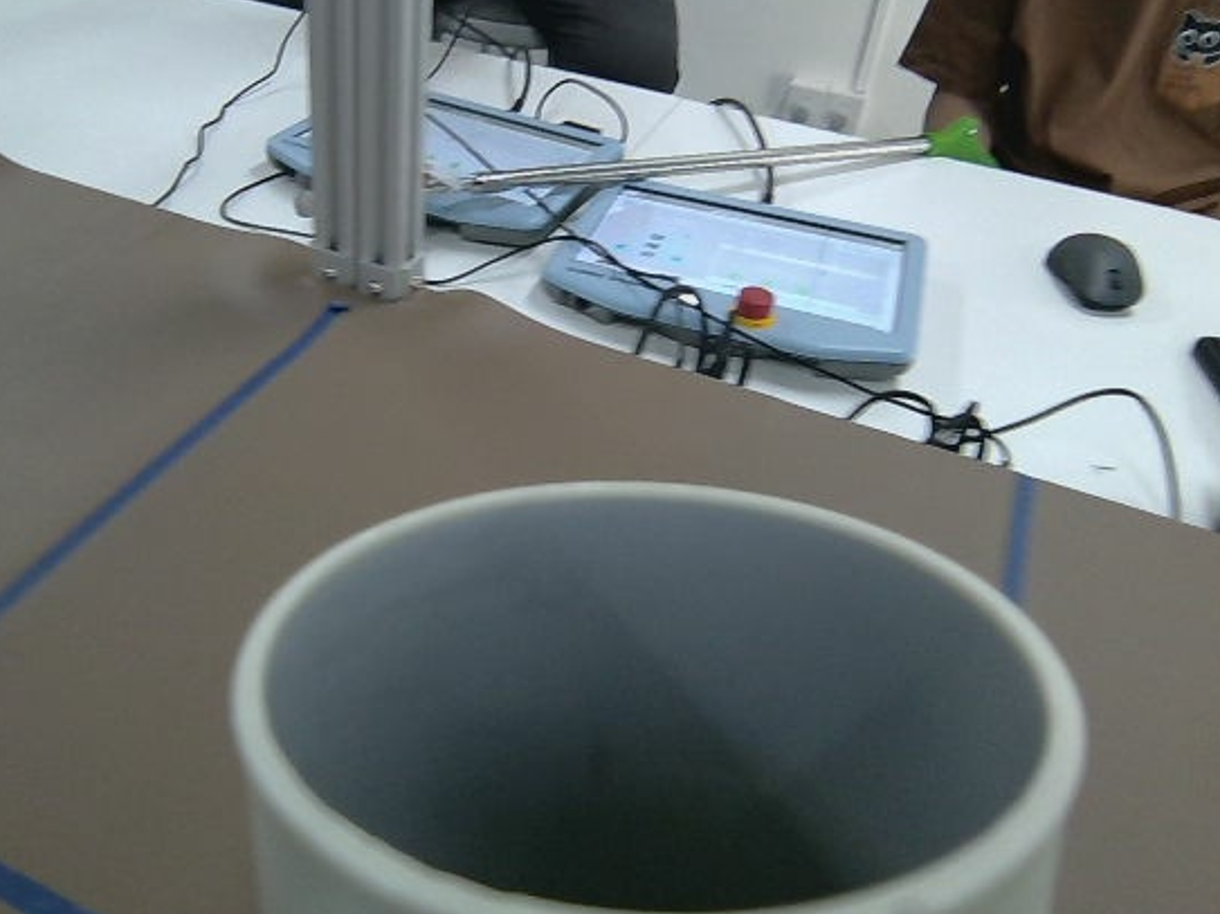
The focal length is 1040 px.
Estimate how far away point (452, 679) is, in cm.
13.9
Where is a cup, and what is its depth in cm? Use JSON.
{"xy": [596, 699], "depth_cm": 14.6}
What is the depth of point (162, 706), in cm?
40.4
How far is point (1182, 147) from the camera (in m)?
1.322
